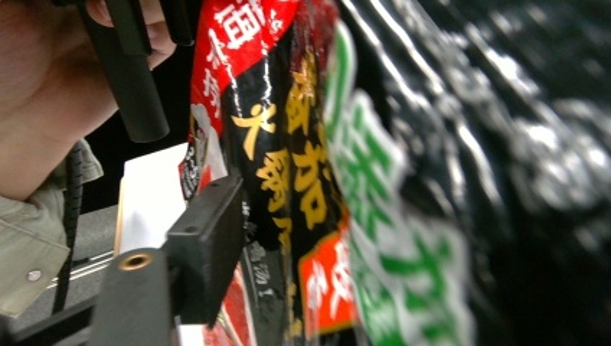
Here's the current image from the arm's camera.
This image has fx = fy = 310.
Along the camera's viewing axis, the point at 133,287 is 61 mm out.
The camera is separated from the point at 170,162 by 435 mm.
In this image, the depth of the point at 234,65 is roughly 126 mm.
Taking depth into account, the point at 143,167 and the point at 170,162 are 37 mm apart.
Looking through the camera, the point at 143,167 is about 430 mm away.
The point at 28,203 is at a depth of 193 mm.
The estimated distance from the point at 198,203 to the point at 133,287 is 33 mm.
